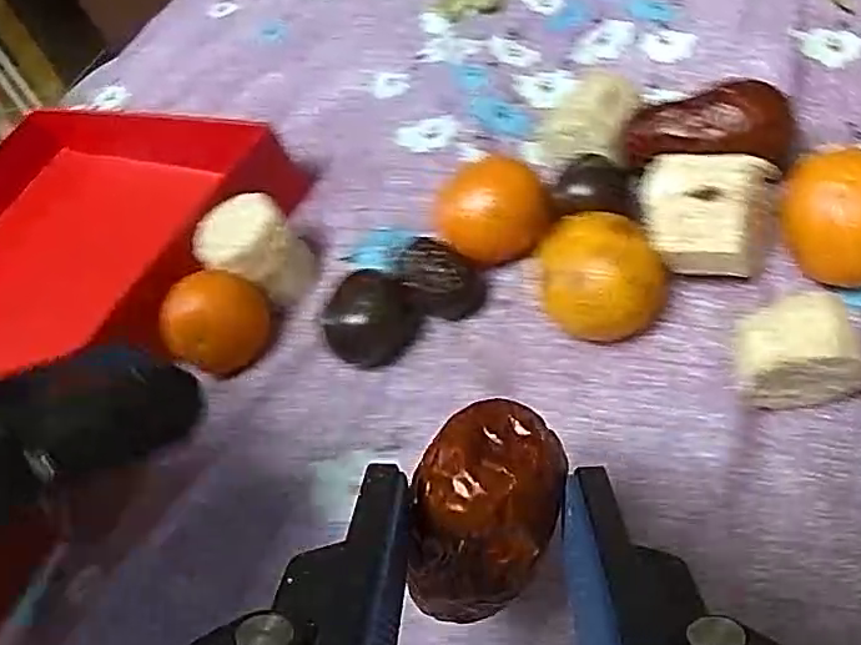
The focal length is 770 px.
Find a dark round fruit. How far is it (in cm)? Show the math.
Location: (366, 320)
Edges: (335, 353), (401, 287)
Apparent span = √((401 - 335)² + (353 - 287)²) = 93 px
Actual span ≈ 2.7 cm
Distance = focal length × actual span / apparent span = 770 × 2.7 / 93 = 22.4 cm
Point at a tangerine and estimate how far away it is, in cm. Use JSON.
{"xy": [845, 207], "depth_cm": 16.6}
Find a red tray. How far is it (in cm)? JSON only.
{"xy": [61, 246], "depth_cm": 34.1}
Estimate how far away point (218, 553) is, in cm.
19.6
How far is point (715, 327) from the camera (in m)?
0.188
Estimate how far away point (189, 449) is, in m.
0.227
